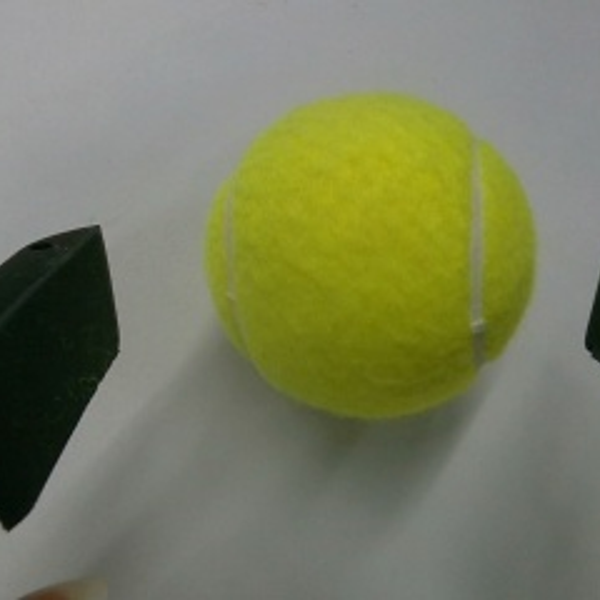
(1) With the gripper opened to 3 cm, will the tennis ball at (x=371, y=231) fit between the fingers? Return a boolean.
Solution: false
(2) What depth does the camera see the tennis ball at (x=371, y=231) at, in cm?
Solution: 8.3
